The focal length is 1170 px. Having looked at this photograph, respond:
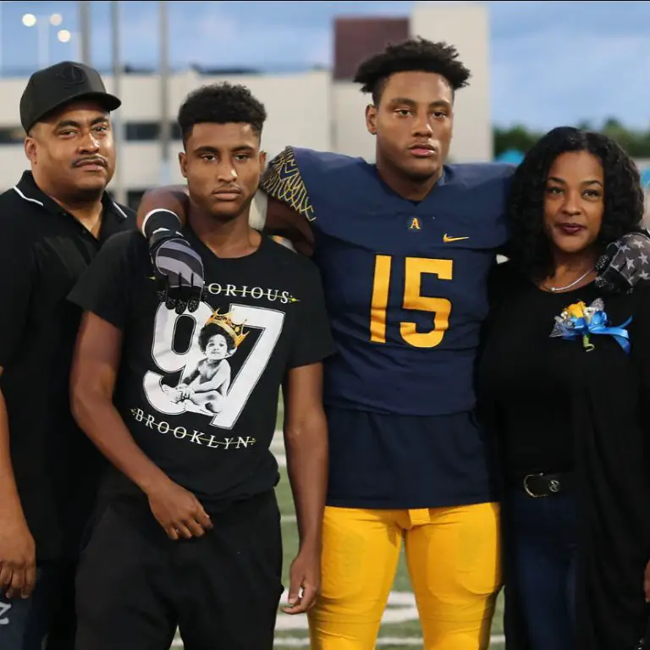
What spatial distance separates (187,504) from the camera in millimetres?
2715

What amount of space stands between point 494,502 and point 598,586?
1.18 feet

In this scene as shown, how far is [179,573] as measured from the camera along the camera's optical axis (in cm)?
275

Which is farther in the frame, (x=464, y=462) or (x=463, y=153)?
(x=463, y=153)

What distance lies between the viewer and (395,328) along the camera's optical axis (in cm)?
318

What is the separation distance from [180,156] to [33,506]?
957mm

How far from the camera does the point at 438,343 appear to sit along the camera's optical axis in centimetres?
318

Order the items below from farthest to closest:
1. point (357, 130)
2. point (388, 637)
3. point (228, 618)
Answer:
point (357, 130) > point (388, 637) > point (228, 618)

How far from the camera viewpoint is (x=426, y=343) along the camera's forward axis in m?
3.17

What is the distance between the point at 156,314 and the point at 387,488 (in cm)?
82

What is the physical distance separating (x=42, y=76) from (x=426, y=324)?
1.21 metres

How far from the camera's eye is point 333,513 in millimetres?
3154

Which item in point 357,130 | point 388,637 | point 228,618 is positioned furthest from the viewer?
point 357,130

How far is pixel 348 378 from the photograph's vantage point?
317 centimetres

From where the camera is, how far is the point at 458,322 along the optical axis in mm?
3197

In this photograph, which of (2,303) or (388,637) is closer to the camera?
(2,303)

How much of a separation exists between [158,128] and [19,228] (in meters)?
31.2

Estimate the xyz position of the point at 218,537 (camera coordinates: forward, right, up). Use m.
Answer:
(2.79, -0.25, -0.50)

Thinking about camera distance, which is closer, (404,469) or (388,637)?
(404,469)

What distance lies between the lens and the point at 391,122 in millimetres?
3203

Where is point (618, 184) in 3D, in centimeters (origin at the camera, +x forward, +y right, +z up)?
(309, 77, 37)

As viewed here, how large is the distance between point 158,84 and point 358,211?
31.0m

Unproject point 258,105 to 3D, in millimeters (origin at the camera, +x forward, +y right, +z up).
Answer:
(2961, -168, 556)
